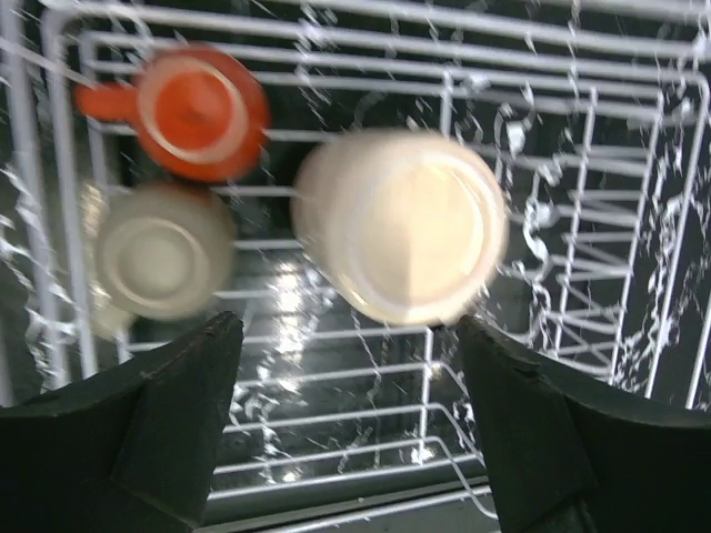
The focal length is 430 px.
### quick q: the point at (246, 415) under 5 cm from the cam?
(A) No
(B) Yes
A

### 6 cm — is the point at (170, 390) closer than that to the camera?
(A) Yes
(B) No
B

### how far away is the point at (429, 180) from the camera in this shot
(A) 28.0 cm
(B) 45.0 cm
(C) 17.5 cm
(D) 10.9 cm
C

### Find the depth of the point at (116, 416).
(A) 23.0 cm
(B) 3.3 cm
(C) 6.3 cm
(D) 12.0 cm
C

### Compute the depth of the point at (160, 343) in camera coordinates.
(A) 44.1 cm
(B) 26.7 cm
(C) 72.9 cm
B

